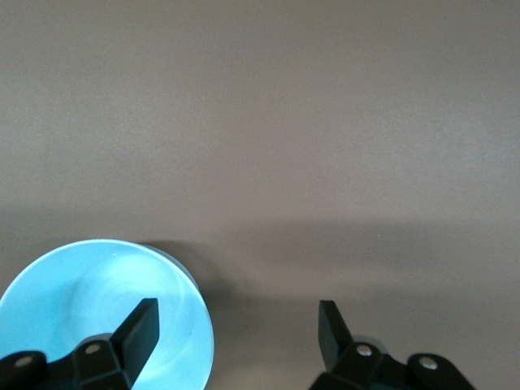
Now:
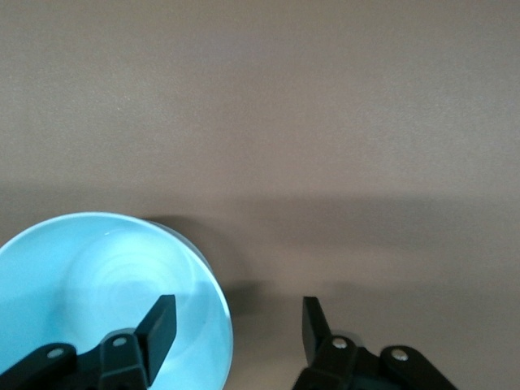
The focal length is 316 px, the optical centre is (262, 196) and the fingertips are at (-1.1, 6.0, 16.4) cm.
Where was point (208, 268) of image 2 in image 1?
[195, 285]
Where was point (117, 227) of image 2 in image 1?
[117, 251]
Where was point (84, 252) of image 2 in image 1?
[88, 272]
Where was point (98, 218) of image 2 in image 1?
[101, 244]
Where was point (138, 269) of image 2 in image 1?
[135, 286]
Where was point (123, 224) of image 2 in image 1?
[123, 249]
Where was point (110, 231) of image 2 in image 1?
[111, 254]
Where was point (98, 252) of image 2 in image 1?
[100, 272]
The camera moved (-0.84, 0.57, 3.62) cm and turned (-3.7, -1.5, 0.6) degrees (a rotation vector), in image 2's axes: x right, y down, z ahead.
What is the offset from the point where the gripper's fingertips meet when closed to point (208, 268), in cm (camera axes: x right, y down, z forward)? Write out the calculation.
Match in image 1: (195, 285)
Lens distortion: small
With the camera's turn undone = (195, 285) rotated by (3.7, 1.5, -0.6) degrees = (205, 264)
Parallax in y = 264 - 268 = -4 px, too small to triangulate
Depth ~ 14.5 cm
Right of the camera = (x - centre x) * depth / focal length = (208 - 262) * 14.5 / 316 = -2.5 cm
Down from the camera = (y - centre y) * depth / focal length = (268 - 196) * 14.5 / 316 = 3.3 cm
Offset = (right, down, depth) - fingertips = (-2.5, 3.3, 14.5) - (-1.1, 6.0, 16.4) = (-1.4, -2.7, -1.9) cm
Would the fingertips close on that exact spot? no
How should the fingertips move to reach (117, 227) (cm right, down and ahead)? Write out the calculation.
Match in image 1: (117, 251)
Lens distortion: small
With the camera's turn undone = (117, 251) rotated by (3.7, 1.5, -0.6) degrees = (129, 231)
Parallax in x = 129 - 117 = 12 px
Pixels from centre = 129 - 262 = -133 px
Depth = (focal length * move right - pixels from centre * move ahead) / parallax = (316 * (-0.84) - (-133) * 3.62) / 12 = (-265.44 - (-481.46)) / 12 = 216.02 / 12 = 18.0 cm
Right of the camera = (x - centre x) * depth / focal length = (117 - 262) * 18.0 / 316 = -8.3 cm
Down from the camera = (y - centre y) * depth / focal length = (227 - 196) * 18.0 / 316 = 1.8 cm
Offset = (right, down, depth) - fingertips = (-8.3, 1.8, 18.0) - (-1.1, 6.0, 16.4) = (-7.2, -4.2, 1.6) cm
Would the fingertips close on that exact spot? no
